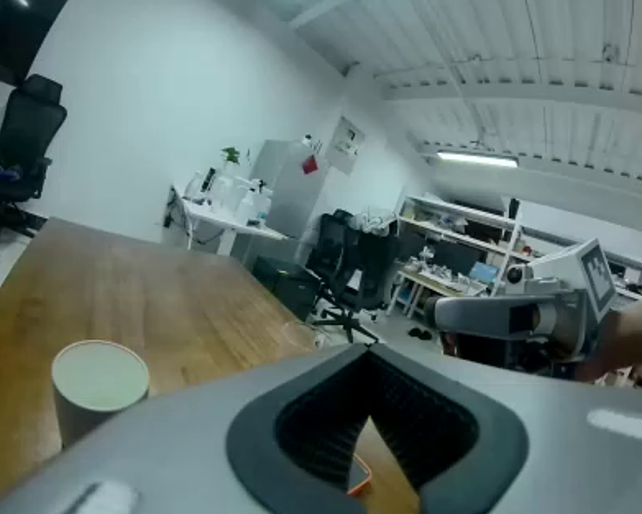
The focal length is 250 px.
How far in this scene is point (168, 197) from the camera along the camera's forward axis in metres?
2.044

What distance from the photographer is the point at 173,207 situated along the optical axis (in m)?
2.104

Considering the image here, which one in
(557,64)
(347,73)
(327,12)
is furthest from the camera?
(347,73)

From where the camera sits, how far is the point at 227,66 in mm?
1863

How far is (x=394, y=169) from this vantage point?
3.560m

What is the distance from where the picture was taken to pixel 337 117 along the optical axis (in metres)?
2.662

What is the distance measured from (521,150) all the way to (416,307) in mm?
2772

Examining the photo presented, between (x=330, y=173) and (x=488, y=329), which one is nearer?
(x=488, y=329)

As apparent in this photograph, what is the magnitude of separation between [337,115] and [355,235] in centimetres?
159.9

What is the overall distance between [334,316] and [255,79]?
7.860 ft

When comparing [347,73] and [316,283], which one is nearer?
[316,283]

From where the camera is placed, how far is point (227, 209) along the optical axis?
1.479m

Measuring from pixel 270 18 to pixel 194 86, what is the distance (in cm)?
107.4

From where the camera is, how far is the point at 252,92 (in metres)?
2.088

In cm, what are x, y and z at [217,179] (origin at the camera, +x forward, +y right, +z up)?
(167.8, -74.5, 53.0)

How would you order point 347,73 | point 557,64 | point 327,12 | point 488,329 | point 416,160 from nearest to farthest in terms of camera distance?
point 488,329
point 557,64
point 327,12
point 347,73
point 416,160

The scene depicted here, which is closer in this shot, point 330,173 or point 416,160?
point 330,173

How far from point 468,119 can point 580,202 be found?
2.139 m

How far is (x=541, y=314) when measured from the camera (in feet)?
0.464

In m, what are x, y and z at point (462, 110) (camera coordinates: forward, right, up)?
(2.427, 1.714, 1.809)

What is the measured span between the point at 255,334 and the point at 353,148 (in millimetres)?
2930

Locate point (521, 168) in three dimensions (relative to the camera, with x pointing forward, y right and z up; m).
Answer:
(2.691, 2.841, 1.231)

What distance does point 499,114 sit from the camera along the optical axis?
2.132 meters
